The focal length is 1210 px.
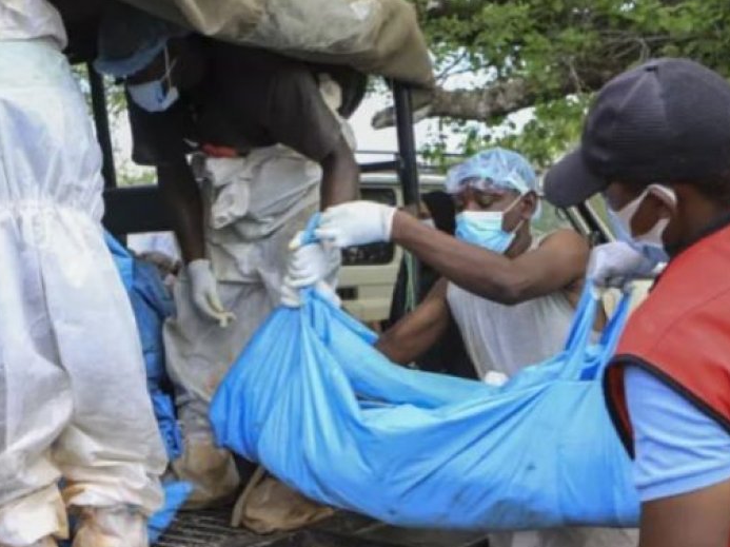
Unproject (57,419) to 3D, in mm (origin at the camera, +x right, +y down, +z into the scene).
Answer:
(-625, 297, 2468)

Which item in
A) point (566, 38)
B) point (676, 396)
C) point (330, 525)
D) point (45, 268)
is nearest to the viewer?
point (676, 396)

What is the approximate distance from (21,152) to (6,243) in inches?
7.7

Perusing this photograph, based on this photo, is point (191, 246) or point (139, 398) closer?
point (139, 398)

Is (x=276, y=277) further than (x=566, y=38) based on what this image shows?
No

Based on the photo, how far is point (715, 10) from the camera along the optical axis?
24.6ft

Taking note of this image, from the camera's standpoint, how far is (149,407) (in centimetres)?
265

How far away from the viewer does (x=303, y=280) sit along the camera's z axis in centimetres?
301

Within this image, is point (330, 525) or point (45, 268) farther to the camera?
point (330, 525)

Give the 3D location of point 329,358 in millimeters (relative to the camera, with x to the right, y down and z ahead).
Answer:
(-85, 204, 2885)

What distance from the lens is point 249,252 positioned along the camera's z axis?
3.50m

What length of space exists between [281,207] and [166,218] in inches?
29.4

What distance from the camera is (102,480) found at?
2.58 m

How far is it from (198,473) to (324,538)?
0.47 m

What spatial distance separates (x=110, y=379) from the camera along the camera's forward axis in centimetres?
254

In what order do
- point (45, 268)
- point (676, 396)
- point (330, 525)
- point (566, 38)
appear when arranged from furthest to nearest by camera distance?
point (566, 38) > point (330, 525) > point (45, 268) > point (676, 396)

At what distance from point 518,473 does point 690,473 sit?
119cm

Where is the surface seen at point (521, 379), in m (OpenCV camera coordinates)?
(0.37, 0.25, 2.82)

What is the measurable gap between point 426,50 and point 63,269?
1.76 metres

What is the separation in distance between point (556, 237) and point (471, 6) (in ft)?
19.8

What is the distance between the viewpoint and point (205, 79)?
3.50 meters

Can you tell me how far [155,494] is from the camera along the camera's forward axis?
2671 mm

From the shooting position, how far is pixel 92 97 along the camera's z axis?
14.4 ft
